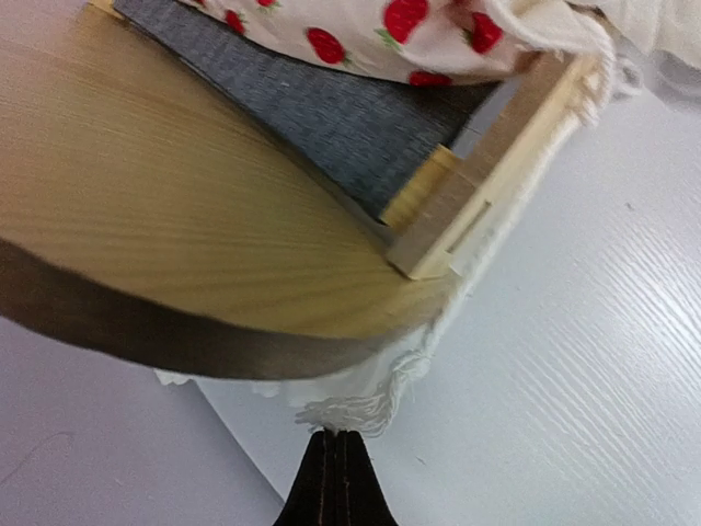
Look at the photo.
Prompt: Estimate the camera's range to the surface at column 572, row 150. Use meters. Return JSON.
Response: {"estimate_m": 0.168}

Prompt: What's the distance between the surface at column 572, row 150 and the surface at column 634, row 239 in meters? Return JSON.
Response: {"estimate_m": 0.058}

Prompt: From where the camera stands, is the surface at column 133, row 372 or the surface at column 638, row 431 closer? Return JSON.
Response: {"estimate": "surface at column 638, row 431"}

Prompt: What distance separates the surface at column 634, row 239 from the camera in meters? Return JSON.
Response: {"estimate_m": 0.151}

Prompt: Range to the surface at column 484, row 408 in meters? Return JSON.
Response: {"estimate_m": 0.184}

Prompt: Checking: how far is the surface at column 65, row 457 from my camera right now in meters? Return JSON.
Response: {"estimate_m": 0.168}

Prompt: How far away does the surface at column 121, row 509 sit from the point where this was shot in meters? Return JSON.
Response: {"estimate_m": 0.168}

